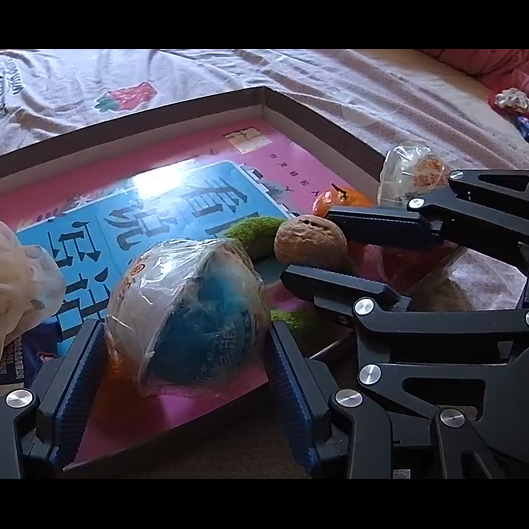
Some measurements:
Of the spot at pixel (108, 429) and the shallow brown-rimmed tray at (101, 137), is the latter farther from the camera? Yes
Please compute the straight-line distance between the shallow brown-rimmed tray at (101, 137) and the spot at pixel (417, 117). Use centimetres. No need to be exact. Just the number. 32
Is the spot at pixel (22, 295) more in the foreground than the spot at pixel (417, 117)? Yes
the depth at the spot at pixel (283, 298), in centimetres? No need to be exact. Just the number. 19
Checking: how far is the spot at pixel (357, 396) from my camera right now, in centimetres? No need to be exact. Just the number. 9
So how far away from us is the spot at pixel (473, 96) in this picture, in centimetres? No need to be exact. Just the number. 48
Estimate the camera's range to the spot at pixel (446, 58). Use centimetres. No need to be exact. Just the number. 58
